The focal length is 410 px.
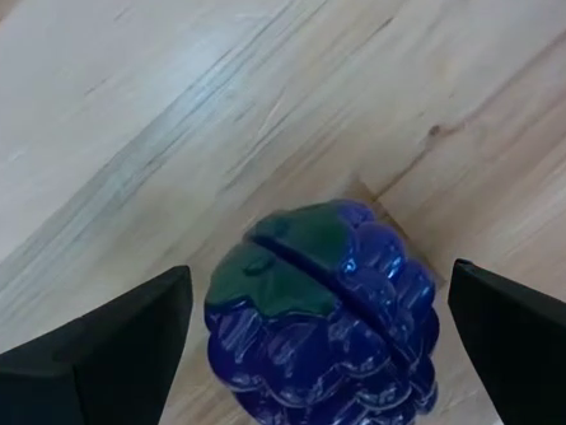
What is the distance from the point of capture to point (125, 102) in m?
0.108

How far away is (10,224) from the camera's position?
0.113 m

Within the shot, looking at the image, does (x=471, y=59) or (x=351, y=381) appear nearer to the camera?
(x=351, y=381)

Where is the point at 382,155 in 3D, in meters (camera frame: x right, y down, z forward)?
(0.027, -0.015, 0.111)

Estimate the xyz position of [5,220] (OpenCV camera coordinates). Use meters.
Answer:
(-0.077, 0.002, 0.113)

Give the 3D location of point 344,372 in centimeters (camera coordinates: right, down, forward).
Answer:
(1.1, 3.0, 7.6)

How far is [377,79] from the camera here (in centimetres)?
10.8

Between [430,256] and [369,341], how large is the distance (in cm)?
4.9

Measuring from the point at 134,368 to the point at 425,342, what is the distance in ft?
0.188

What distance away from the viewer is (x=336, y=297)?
0.078 m

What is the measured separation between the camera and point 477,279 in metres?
0.093

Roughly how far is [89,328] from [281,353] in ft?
0.111

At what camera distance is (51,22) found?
0.345ft

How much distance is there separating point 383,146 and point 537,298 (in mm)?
51

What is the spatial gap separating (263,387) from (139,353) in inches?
0.97

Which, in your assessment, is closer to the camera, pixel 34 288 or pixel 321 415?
pixel 321 415

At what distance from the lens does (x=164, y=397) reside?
3.52 inches

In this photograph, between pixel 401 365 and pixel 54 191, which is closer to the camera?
pixel 401 365

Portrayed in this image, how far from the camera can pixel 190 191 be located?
112mm

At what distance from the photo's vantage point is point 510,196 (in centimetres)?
11.3

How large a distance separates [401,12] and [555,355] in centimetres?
8.6
